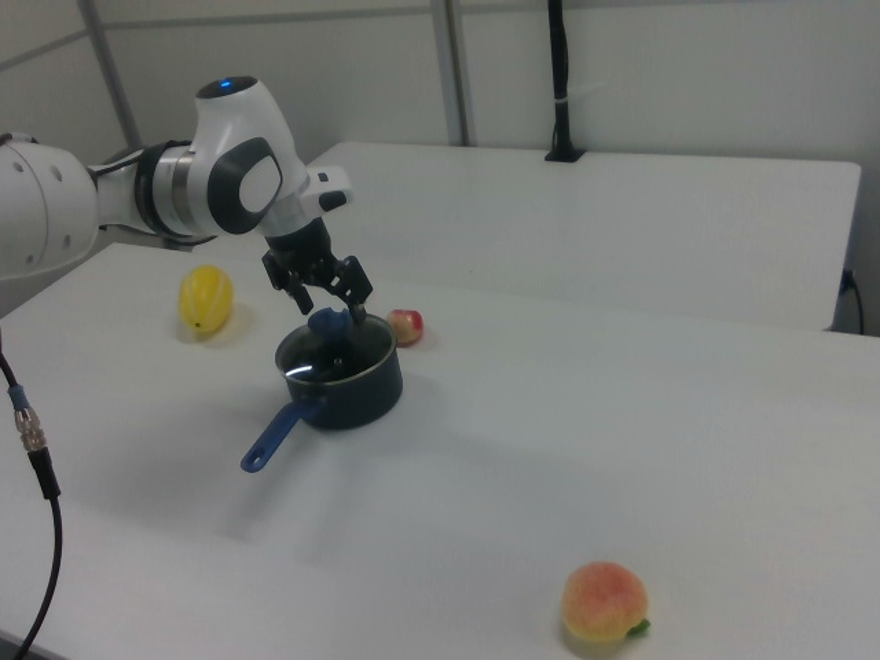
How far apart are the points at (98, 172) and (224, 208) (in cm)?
13.3
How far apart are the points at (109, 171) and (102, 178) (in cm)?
1.9
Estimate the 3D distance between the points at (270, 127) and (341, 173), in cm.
12.0
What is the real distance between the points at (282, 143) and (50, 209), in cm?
33.1
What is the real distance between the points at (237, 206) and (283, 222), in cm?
11.7
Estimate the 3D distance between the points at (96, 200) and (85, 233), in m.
0.031
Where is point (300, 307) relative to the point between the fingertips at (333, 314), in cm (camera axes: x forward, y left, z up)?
0.6, 4.6, 1.0
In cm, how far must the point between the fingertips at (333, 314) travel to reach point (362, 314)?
5.9
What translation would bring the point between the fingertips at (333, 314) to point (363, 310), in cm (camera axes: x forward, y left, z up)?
-3.9, -4.5, 0.5
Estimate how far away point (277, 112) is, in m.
0.931
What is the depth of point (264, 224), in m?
0.985
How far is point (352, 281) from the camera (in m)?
1.044
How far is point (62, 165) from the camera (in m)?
0.676
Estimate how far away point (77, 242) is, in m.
0.687
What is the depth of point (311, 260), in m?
1.032
